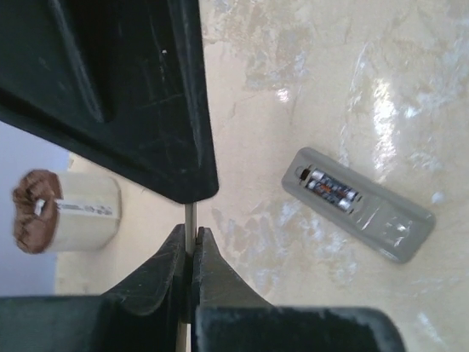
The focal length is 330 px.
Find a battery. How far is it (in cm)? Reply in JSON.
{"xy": [334, 184], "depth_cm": 29.8}
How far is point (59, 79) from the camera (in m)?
0.069
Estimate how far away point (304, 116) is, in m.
0.349
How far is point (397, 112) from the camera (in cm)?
29.4
